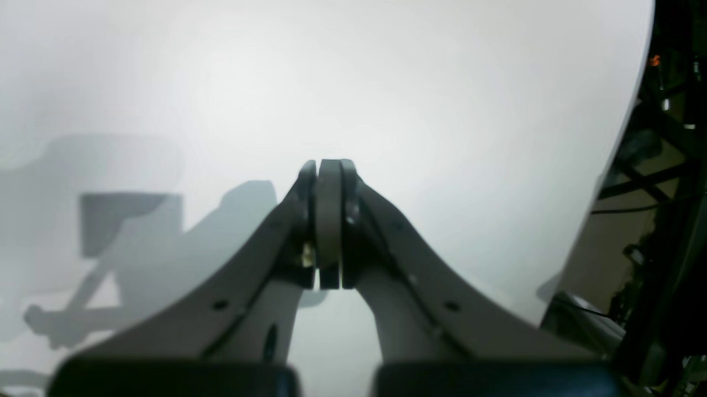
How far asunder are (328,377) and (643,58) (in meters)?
0.52

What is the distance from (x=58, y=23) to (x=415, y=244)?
0.18m

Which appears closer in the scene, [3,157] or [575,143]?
[3,157]

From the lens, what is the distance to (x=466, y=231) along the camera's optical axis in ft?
0.92

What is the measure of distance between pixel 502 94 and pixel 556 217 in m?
0.17

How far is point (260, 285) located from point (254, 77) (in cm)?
14.4

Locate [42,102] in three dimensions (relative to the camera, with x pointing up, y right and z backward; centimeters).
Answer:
(4.3, -13.8, -13.2)

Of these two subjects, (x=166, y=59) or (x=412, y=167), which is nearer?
(x=166, y=59)

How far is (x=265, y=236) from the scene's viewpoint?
0.08 m

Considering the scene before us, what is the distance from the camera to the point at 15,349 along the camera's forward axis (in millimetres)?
145

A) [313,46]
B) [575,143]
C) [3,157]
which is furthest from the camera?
[575,143]

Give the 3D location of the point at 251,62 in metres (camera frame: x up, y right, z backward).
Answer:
(0.077, -0.057, -0.169)

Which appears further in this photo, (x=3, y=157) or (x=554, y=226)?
(x=554, y=226)

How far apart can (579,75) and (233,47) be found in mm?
344

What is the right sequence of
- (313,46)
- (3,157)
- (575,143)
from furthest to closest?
(575,143)
(313,46)
(3,157)

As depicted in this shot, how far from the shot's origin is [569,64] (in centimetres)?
30.6

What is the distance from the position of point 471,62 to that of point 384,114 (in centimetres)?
9.3

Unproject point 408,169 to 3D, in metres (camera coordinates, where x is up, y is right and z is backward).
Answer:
(0.023, 0.043, -0.235)

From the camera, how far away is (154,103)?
5.98 inches

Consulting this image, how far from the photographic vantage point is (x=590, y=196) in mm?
374

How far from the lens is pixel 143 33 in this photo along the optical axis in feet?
0.47

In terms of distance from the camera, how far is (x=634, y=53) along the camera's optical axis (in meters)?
0.36

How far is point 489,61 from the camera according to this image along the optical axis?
253 millimetres
